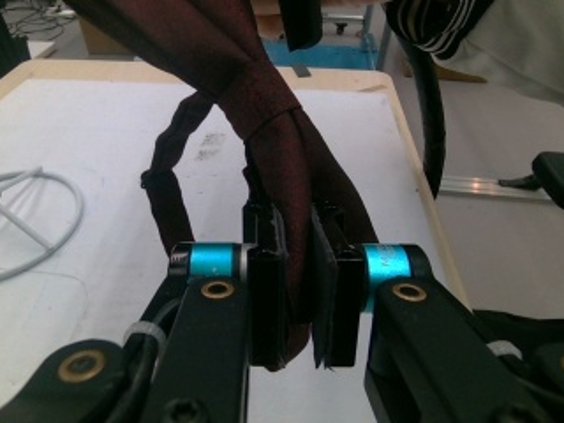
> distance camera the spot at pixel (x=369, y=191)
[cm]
approximately 36.9cm
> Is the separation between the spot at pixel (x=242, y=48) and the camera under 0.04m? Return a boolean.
false
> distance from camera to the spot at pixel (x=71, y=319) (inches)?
approximately 10.1in
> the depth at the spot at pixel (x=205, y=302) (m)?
approximately 0.065m
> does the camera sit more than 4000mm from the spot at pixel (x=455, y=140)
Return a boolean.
false
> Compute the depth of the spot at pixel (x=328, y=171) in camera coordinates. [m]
approximately 0.096m
